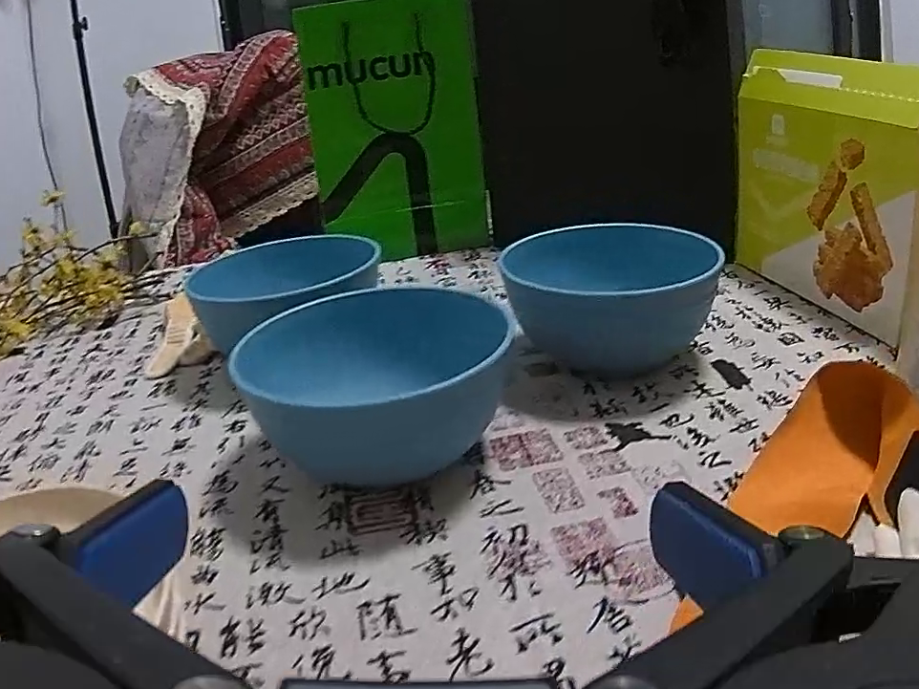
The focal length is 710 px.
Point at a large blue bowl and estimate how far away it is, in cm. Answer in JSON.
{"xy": [358, 355], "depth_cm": 44.6}
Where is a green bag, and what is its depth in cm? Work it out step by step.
Pixel: (390, 62)
Edge pixels: (311, 136), (477, 118)
Size in pixels = sqrt((477 - 311)^2 + (136 - 118)^2) = 167 px
Physical size: about 17.1 cm
Depth = focal length * physical size / size in pixels = 710 * 17.1 / 167 = 72.7 cm
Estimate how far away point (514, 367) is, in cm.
49.0
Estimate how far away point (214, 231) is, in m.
1.237
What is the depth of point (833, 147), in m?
0.457
